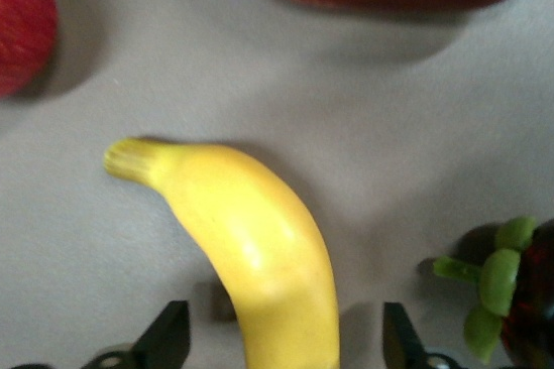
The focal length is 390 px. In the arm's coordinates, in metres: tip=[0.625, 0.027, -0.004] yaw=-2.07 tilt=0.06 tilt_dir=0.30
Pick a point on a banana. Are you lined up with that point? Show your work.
Banana: at (271, 258)
Where the gripper would land: (285, 329)
Gap right in the picture ≈ 0.000 m
Gap up in the picture ≈ 0.039 m
Picture right, in the arm's axes = (cos(yaw), sin(yaw)) = (cos(-2.07), sin(-2.07)) = (-0.479, -0.878)
Picture up, in the arm's axes = (-sin(yaw), cos(yaw)) = (0.878, -0.479)
Move = gap right * picture right + gap up * picture up = 0.000 * (-0.479, -0.878) + 0.039 * (0.878, -0.479) = (0.034, -0.019) m
Target = tip + move = (0.625, 0.027) + (0.034, -0.019) = (0.659, 0.008) m
Distance to move = sqrt(0.034^2 + (-0.019)^2) = 0.039 m
Lined up (within 0.02 m)? 0.039 >= 0.02, so no
